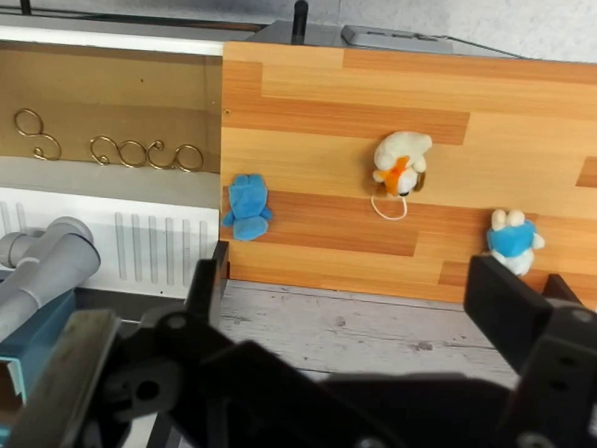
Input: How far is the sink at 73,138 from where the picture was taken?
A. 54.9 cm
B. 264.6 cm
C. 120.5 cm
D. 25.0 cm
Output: A. 54.9 cm
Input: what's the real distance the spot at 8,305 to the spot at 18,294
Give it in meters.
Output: 0.017 m
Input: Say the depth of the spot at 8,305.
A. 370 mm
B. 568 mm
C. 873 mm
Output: A. 370 mm
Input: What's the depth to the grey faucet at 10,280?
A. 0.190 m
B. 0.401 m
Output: B. 0.401 m
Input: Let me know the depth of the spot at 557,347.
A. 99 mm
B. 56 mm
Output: A. 99 mm
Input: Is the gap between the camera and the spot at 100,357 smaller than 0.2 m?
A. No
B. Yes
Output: B. Yes
